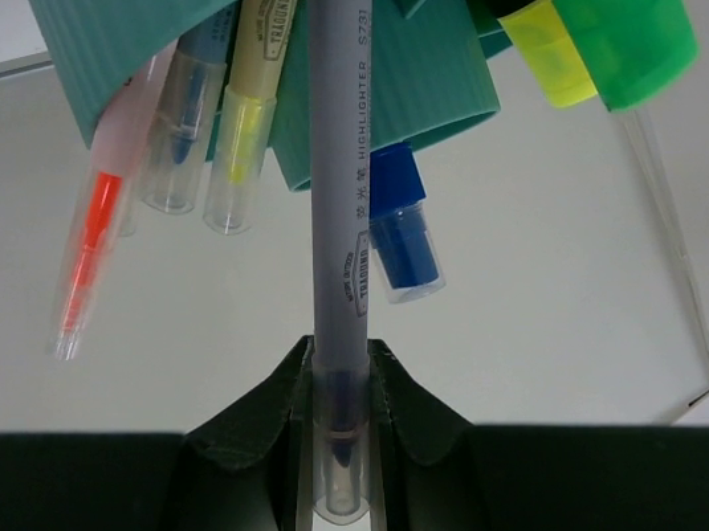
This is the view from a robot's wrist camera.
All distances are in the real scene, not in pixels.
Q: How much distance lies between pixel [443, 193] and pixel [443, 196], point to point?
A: It comes to 0.2 centimeters.
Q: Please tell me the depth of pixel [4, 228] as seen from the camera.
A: It's roughly 36.0 centimeters from the lens.
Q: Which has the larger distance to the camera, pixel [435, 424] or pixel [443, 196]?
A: Pixel [443, 196] is the more distant one.
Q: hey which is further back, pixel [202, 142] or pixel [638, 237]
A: The more distant is pixel [638, 237].
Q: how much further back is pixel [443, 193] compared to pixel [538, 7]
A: Around 33.6 centimeters, I think.
